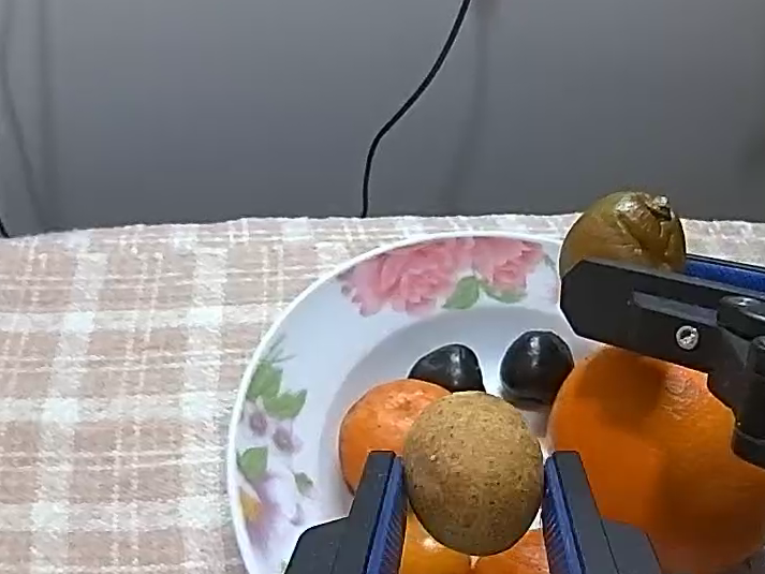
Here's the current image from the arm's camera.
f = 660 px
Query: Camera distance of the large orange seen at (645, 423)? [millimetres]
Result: 162 mm
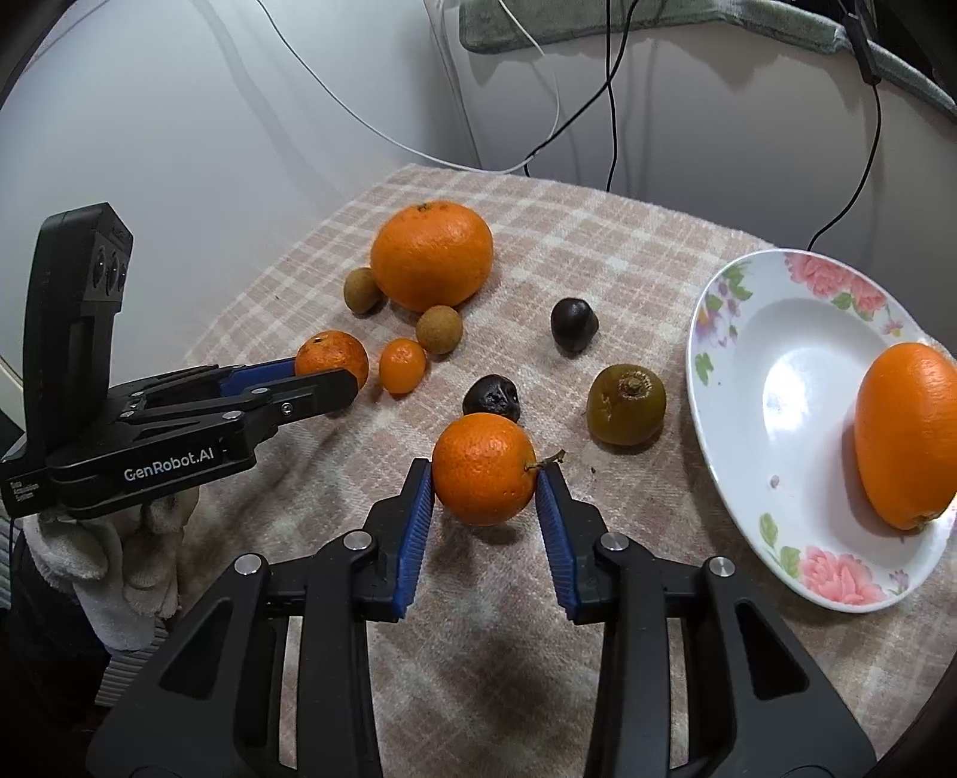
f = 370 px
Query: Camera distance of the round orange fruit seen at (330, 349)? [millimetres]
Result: 168 mm
